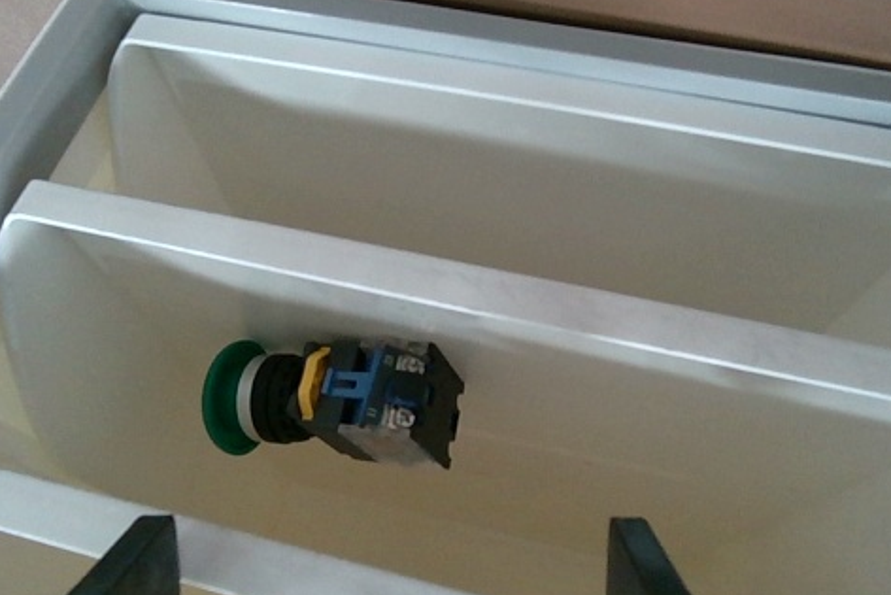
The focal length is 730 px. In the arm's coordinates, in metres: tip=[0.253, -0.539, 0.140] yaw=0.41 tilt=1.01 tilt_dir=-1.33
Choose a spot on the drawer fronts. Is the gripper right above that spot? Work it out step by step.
Drawer fronts: pixel (586, 369)
Where the gripper would land: (457, 330)
Gap right in the image ≈ 0.035 m
Gap up in the image ≈ -0.001 m
Image right, in the arm's axes = (cos(yaw), sin(yaw)) = (cos(0.41), sin(0.41)) = (0.917, 0.399)
Image up, in the arm's axes = (-sin(yaw), cos(yaw)) = (-0.399, 0.917)
Move = gap right · image right + gap up · image up = 0.035 · (0.917, 0.399) + (-0.001) · (-0.399, 0.917) = (0.032, 0.013) m
Goal = tip + move = (0.253, -0.539) + (0.032, 0.013) = (0.285, -0.526) m
Length of the move = √(0.032² + 0.013²) = 0.035 m
Lined up (within 0.02 m)? 0.035 ≥ 0.02, so no
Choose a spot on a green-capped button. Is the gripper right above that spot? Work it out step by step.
Green-capped button: pixel (336, 397)
Where the gripper would land: (457, 330)
Gap right in the image ≈ -0.032 m
Gap up in the image ≈ -0.032 m
Image right, in the arm's axes = (cos(yaw), sin(yaw)) = (cos(0.41), sin(0.41)) = (0.917, 0.399)
Image up, in the arm's axes = (-sin(yaw), cos(yaw)) = (-0.399, 0.917)
Move = gap right · image right + gap up · image up = -0.032 · (0.917, 0.399) + (-0.032) · (-0.399, 0.917) = (-0.017, -0.042) m
Goal = tip + move = (0.253, -0.539) + (-0.017, -0.042) = (0.236, -0.581) m
Length of the move = √((-0.017)² + (-0.042)²) = 0.045 m
Lined up (within 0.02 m)? 0.045 ≥ 0.02, so no
